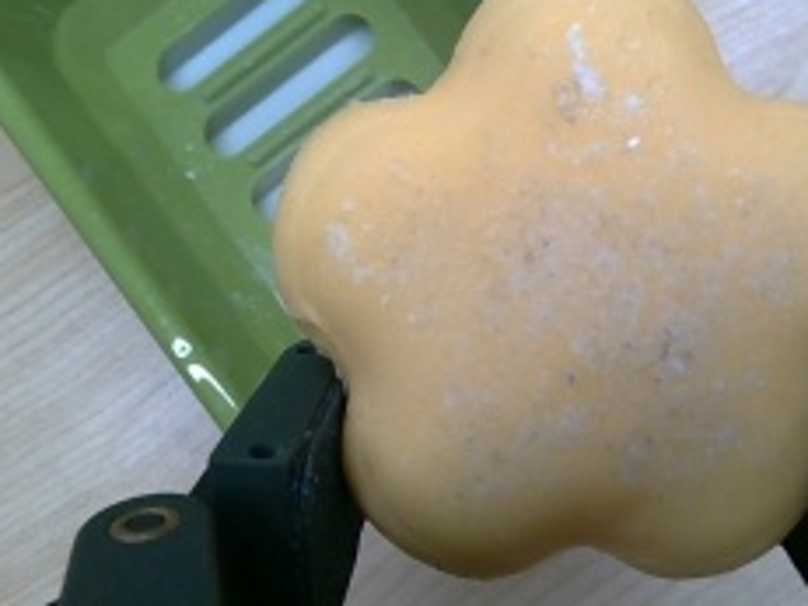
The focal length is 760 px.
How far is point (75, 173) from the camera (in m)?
0.13
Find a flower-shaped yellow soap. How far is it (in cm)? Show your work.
Location: (592, 236)
Edge pixels: (389, 538), (740, 92)
Apparent size = √((740 − 389)² + (538 − 92)²) = 568 px
True size ≈ 5.9 cm
Distance = focal length × true size / apparent size = 760 × 5.9 / 568 = 7.9 cm
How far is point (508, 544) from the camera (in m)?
0.08
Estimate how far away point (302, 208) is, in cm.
7.9
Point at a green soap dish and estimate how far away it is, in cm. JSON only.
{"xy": [159, 68], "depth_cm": 16.1}
